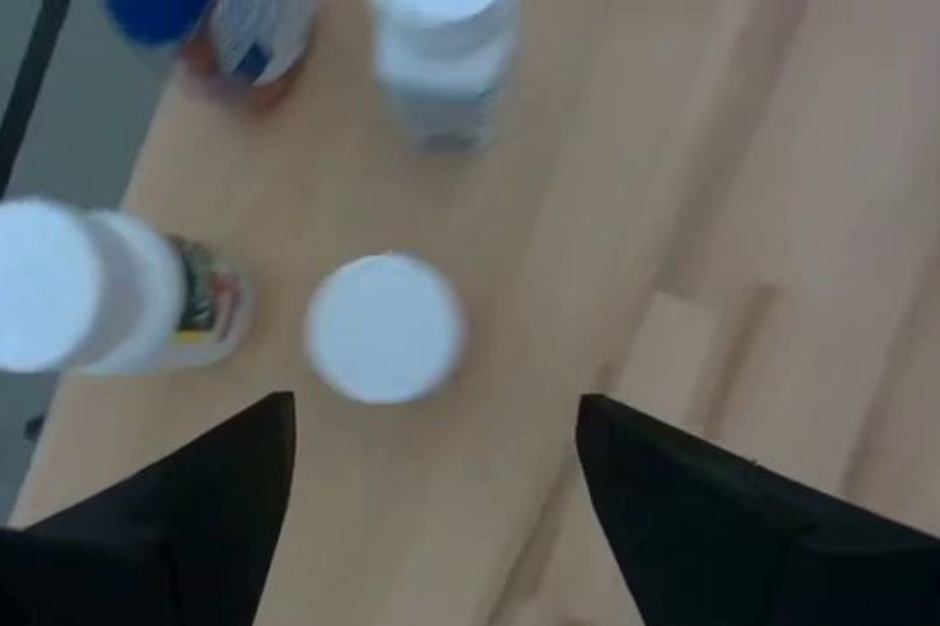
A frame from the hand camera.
In gripper-forward terms, how far away is the bottle from the tips? Answer in a sentence.
The forward distance from the fingertips along the gripper's pointing direction to the bottle is 3.9 centimetres.
Does the bottle appear on the left or right relative to the tool tip? Answer in a sentence.
To grasp the bottle, the jaws have to slide left.
in gripper frame, up/down to the bottle? Answer in a sentence.
In the gripper's frame, the bottle's up/down displacement from the approach line is 0.5 centimetres up.
